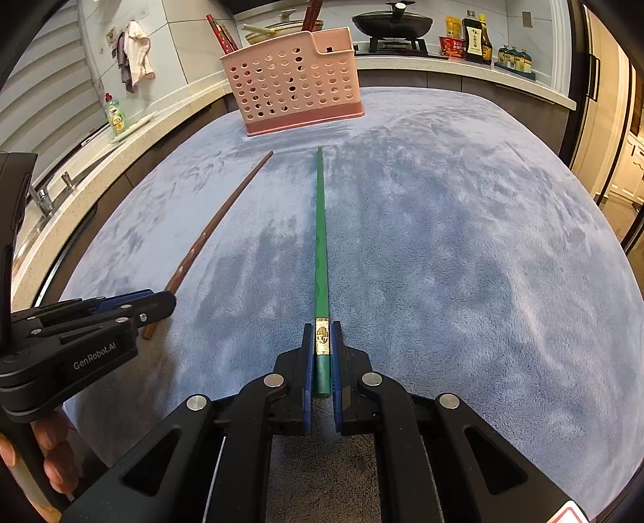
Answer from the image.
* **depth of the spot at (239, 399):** 0.065m.
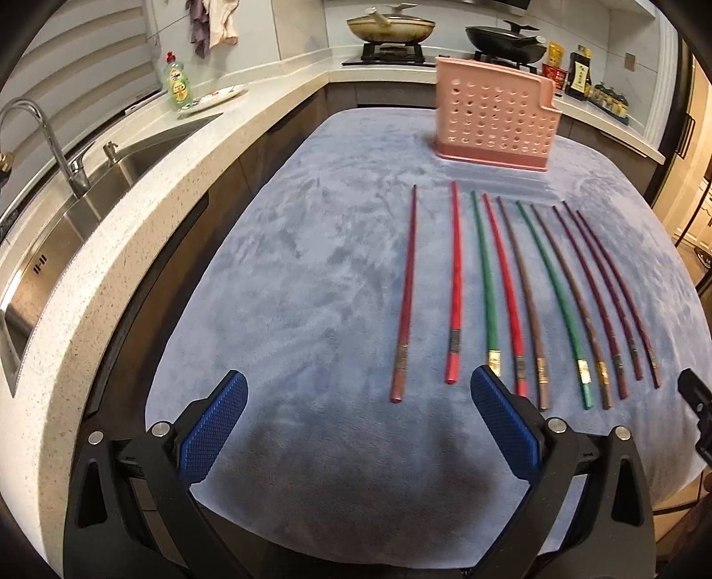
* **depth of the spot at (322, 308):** 0.211m.
